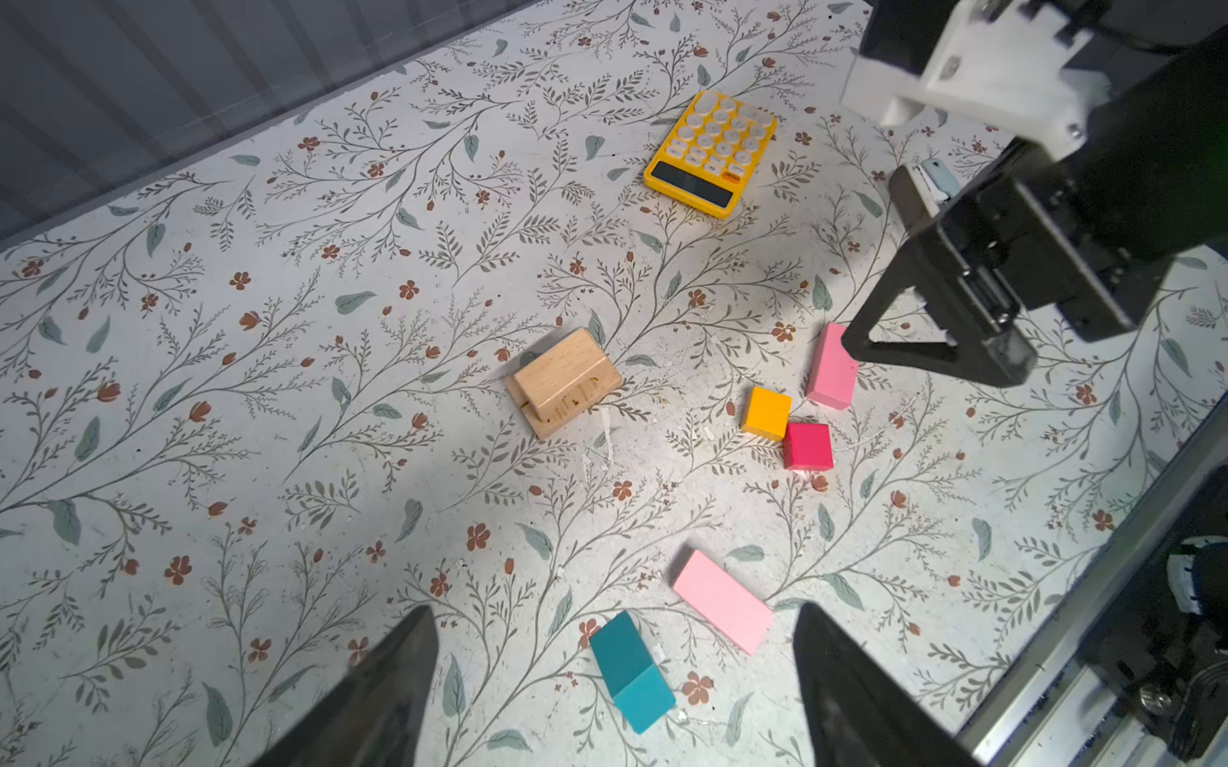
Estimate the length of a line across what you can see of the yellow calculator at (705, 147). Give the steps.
Real size ≈ 8.7 cm
Opposite edges: (671, 129), (753, 173)
Apparent size = √((753 − 671)² + (173 − 129)²) = 93 px
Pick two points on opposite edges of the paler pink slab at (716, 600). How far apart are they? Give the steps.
Real size ≈ 3.0 cm
Opposite edges: (703, 617), (735, 579)
Apparent size = √((735 − 703)² + (617 − 579)²) = 50 px
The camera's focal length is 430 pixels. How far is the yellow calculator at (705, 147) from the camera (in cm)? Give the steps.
Depth = focal length × real size / apparent size = 430 × 8.7 / 93 = 40.2 cm
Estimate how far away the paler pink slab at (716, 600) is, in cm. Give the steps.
Depth = focal length × real size / apparent size = 430 × 3.0 / 50 = 25.8 cm
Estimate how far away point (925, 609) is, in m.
0.288
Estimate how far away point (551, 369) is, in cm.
29.5
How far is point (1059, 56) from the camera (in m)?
0.159
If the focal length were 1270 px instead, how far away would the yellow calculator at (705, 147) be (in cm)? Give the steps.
Depth = focal length × real size / apparent size = 1270 × 8.7 / 93 = 118.8 cm
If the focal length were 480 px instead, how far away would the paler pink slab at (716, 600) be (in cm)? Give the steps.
Depth = focal length × real size / apparent size = 480 × 3.0 / 50 = 28.8 cm
